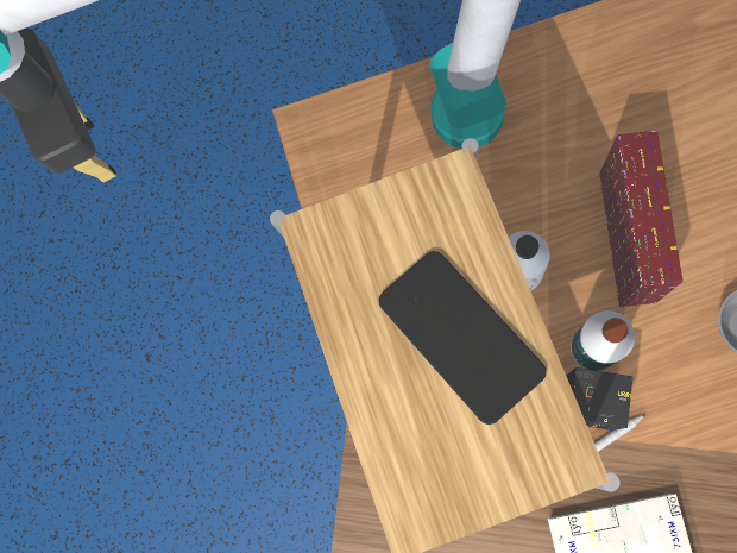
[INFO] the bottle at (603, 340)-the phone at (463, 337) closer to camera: phone
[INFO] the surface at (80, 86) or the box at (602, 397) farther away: surface at (80, 86)
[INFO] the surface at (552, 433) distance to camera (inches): 27
